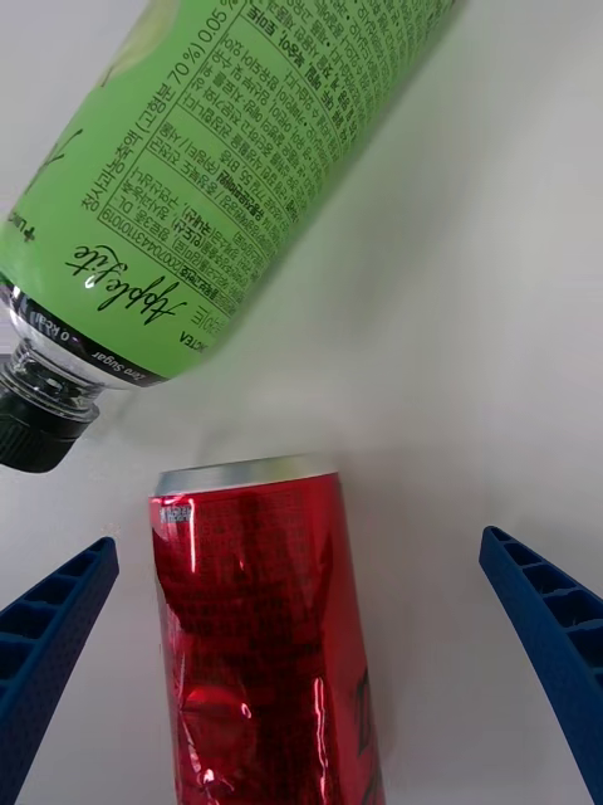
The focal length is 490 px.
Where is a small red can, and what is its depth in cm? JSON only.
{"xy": [266, 635], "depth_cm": 10.9}
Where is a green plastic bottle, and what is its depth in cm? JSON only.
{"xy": [240, 165], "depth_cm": 11.7}
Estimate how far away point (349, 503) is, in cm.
15.9
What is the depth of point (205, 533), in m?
0.111
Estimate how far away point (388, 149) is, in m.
0.165
